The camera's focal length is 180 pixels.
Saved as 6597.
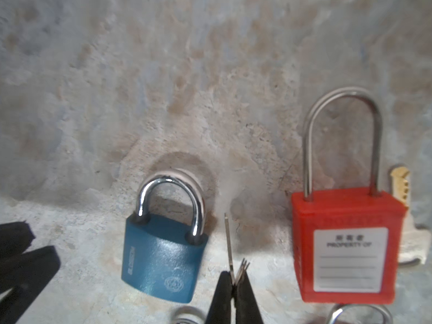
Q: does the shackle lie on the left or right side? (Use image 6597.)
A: right
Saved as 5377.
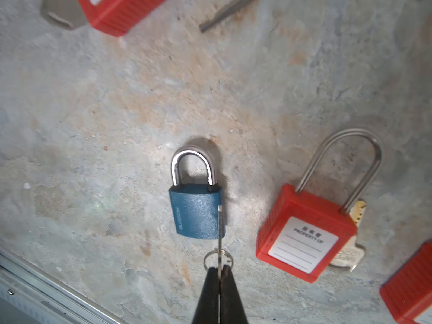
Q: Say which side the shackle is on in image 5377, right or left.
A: right
